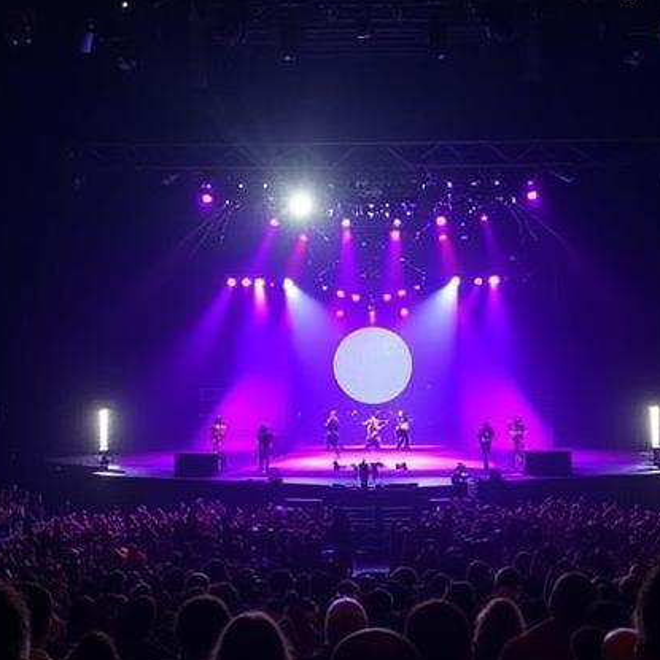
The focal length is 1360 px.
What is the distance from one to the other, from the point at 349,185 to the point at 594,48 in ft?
20.5

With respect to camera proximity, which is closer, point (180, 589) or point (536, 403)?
point (180, 589)

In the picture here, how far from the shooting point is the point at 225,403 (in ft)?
126

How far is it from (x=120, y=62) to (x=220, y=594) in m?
14.4

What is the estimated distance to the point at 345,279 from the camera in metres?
38.5

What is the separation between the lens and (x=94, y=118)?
2940cm

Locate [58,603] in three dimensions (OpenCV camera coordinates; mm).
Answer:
(-2127, 2131, 10796)

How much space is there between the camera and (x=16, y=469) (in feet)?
110

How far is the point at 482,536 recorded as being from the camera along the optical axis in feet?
64.2

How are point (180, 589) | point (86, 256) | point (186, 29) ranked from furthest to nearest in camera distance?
point (86, 256) → point (186, 29) → point (180, 589)

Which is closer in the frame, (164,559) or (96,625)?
(96,625)

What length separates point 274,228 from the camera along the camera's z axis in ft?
122

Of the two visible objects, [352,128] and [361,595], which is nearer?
[361,595]

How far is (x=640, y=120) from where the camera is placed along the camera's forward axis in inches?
1142

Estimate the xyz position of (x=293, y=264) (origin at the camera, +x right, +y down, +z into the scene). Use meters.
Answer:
(-1.03, -1.84, 38.13)

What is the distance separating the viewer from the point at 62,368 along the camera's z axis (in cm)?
3529

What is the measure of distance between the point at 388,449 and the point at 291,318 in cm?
460

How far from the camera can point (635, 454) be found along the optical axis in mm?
36008

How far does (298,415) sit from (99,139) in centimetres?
1243

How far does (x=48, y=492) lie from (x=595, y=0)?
58.1ft

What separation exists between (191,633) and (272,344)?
32.6 metres

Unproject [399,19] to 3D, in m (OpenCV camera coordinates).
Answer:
(1.33, -5.88, 25.38)

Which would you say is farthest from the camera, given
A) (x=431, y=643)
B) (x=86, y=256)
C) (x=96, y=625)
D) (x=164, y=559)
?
(x=86, y=256)
